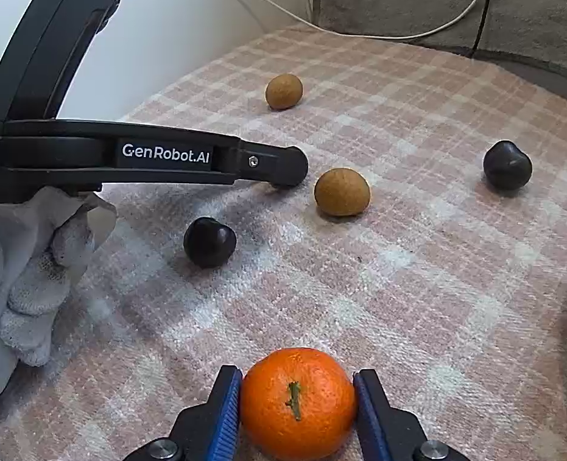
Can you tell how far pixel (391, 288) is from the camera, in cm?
15.2

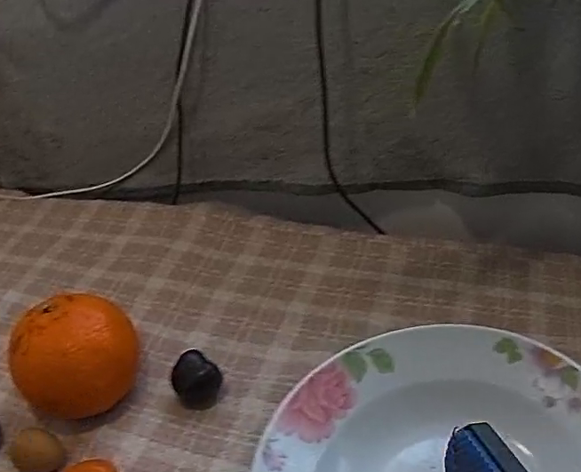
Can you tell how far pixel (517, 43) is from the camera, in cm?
30.8

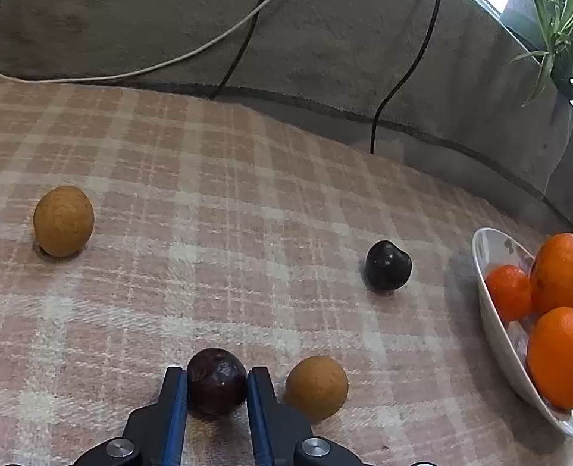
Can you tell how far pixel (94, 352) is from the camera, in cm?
11.2

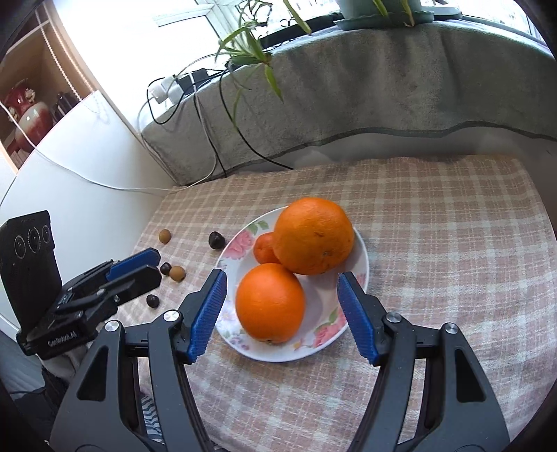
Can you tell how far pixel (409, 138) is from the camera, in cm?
25.9

